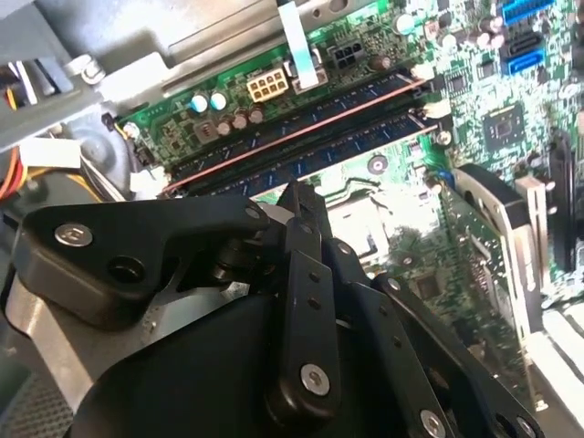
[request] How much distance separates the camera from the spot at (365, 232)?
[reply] 9.0 inches.
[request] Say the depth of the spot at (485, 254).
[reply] 7.1 inches.
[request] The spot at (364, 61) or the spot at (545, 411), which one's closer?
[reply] The spot at (364, 61).
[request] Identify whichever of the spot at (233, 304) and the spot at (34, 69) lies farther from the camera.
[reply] The spot at (34, 69).
